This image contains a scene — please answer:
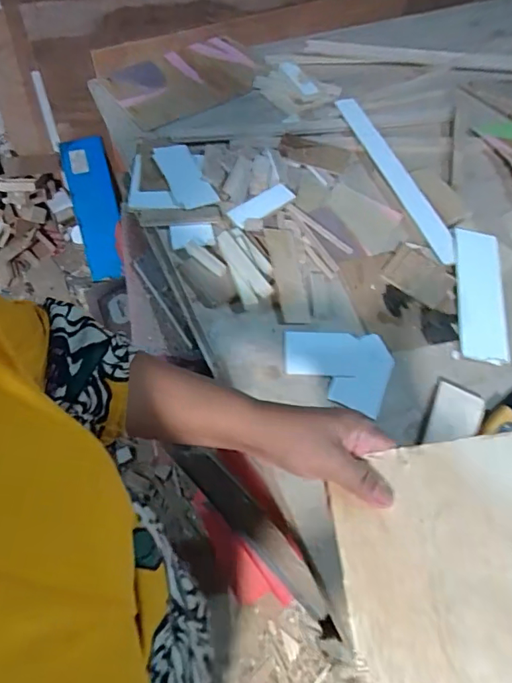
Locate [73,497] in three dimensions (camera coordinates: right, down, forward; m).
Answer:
(-0.100, 0.082, 0.255)

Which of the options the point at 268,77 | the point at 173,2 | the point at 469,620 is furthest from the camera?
the point at 173,2

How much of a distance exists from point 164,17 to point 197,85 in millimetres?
455

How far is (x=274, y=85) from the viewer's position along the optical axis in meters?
0.949

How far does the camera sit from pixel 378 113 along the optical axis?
94.2 cm

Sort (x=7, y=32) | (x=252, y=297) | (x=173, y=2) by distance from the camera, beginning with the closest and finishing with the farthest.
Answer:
(x=252, y=297) < (x=7, y=32) < (x=173, y=2)

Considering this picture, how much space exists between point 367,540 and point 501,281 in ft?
1.772

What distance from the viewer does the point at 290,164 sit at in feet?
2.763

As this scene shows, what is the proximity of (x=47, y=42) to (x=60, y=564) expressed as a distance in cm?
133.5

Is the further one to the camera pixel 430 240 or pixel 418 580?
pixel 430 240

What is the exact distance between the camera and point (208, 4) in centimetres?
124.4

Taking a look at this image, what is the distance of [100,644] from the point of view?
0.784 ft

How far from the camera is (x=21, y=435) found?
0.239 meters

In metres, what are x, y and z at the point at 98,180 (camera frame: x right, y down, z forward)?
(-0.496, -0.510, 1.366)

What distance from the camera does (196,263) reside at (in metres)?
0.714

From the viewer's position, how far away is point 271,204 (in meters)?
0.785

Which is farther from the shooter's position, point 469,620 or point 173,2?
point 173,2

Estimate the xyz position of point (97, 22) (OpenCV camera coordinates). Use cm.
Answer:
(-43.3, -88.1, 113.9)

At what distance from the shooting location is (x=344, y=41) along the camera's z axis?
1.020 metres

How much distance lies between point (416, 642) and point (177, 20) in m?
1.485

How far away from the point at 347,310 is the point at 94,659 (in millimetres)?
564

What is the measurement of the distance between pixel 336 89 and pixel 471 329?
0.577 m
